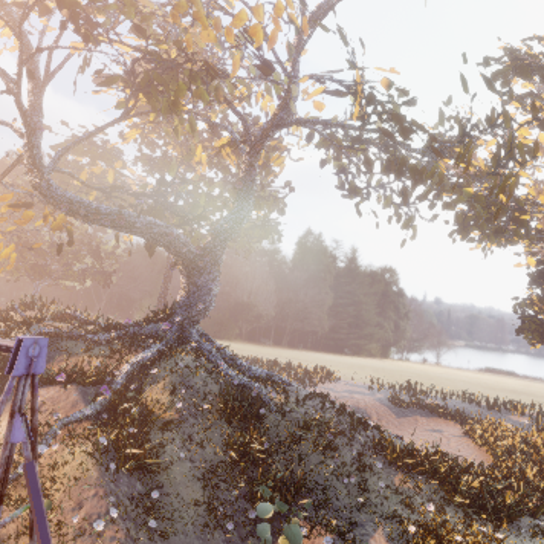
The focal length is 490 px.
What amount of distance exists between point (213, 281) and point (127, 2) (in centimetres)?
1216

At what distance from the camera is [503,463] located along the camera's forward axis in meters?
23.4

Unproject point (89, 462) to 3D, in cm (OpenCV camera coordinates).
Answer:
(-503, 529, 1488)

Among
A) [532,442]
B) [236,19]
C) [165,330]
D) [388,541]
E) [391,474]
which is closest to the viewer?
[236,19]

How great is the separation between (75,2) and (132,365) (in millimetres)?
12946

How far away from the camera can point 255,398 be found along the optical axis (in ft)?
65.6

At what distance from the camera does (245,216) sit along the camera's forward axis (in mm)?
23980

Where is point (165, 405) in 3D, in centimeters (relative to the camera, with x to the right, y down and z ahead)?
(-365, 467, 1830)

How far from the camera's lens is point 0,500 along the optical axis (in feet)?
20.0

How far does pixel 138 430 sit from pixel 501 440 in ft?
71.1

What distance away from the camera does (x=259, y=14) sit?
12.7 metres

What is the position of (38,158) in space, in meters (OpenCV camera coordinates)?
(-10.43, -5.27, 23.17)

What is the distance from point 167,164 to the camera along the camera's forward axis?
41726mm

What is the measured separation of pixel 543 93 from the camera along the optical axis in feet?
133

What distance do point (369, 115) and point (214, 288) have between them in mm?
10735

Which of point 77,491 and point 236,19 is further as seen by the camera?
point 77,491

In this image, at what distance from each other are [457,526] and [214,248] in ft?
49.1

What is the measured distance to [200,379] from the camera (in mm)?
20177

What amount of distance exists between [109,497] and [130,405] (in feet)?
11.7

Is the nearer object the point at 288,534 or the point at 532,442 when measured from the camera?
the point at 288,534

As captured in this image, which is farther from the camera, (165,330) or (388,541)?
(165,330)

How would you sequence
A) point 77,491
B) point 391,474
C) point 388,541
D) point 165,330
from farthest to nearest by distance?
point 165,330, point 391,474, point 388,541, point 77,491

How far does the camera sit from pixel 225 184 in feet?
167
